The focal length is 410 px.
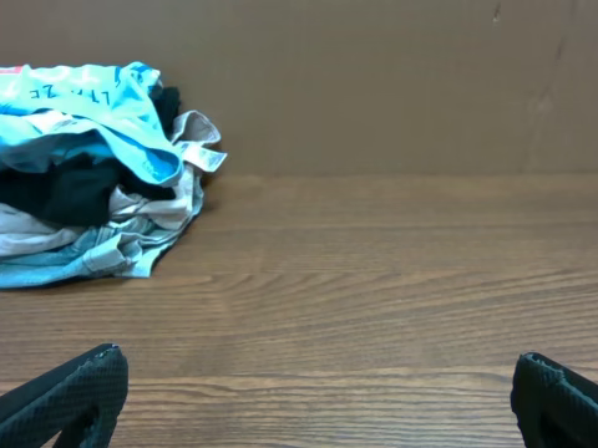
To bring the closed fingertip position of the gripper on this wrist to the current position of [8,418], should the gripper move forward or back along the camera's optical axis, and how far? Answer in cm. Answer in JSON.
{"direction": "back", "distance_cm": 3.1}

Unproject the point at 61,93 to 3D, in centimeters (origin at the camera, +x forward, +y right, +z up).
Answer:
(43.1, -24.5, 13.5)

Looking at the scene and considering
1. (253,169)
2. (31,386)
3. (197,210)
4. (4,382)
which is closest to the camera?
(31,386)

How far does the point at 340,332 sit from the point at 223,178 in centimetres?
35.3

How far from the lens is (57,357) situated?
1.050 feet

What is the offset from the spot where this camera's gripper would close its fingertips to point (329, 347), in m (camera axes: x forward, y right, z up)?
(0.226, 0.020, -0.065)

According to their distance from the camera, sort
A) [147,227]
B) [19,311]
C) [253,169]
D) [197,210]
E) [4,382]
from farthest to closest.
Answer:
[253,169]
[197,210]
[147,227]
[19,311]
[4,382]

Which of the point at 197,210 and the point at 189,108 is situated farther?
the point at 189,108

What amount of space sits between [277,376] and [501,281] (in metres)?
0.239

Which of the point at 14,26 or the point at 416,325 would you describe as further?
the point at 14,26

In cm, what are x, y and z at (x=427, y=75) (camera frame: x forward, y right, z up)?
(53.7, 17.5, 20.1)

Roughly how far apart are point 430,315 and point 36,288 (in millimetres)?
367

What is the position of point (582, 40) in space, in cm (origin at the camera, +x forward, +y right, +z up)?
(51.0, 37.6, 24.4)

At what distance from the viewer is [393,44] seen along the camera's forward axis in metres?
0.516

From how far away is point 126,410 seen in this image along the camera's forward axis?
27.8cm

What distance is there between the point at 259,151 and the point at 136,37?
210 millimetres

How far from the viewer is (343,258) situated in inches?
16.87

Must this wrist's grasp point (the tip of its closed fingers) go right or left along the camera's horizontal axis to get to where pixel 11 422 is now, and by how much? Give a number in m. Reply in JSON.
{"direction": "left", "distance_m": 0.049}

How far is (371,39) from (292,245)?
0.944 feet

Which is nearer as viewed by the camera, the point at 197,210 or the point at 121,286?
the point at 121,286

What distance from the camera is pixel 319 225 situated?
48.7 cm

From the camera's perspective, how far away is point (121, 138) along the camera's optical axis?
1.285 ft

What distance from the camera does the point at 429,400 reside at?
10.88 inches

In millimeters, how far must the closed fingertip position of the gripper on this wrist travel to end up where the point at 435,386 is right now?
228

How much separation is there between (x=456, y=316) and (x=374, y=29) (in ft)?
1.209

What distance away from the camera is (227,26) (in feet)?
1.670

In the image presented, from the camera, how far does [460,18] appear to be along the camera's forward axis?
1.635 ft
